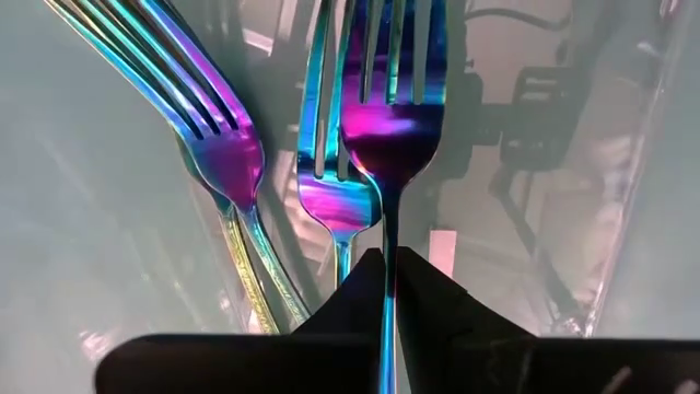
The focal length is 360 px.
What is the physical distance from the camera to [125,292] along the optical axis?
0.16 metres

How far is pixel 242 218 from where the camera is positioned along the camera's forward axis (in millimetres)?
126

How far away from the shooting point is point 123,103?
0.374 feet

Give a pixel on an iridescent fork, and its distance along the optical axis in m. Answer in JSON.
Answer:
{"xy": [389, 130], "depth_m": 0.092}

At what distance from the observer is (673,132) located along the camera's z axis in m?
0.10

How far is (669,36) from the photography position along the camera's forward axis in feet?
0.28

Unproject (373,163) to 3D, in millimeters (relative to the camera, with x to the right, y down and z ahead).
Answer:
(5, -10, 95)

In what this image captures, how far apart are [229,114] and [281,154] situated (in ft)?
0.07

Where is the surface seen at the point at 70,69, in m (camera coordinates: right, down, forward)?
(-0.089, -0.041, 0.111)

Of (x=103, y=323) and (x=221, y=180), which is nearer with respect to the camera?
(x=221, y=180)

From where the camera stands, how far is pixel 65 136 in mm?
123

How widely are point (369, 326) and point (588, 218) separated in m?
0.09

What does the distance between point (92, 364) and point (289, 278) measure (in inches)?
5.88

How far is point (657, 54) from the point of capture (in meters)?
0.09

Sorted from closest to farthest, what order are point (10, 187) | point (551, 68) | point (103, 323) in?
point (551, 68) < point (10, 187) < point (103, 323)

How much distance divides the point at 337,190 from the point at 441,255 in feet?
0.17

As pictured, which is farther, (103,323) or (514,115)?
(103,323)

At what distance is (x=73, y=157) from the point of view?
127 mm
